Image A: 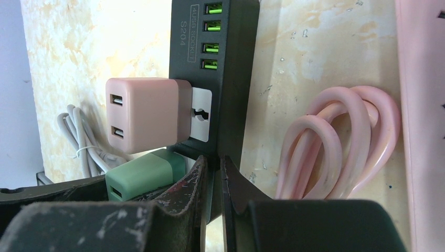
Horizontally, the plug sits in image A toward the left.
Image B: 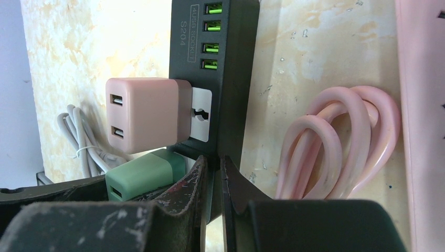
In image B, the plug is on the left.
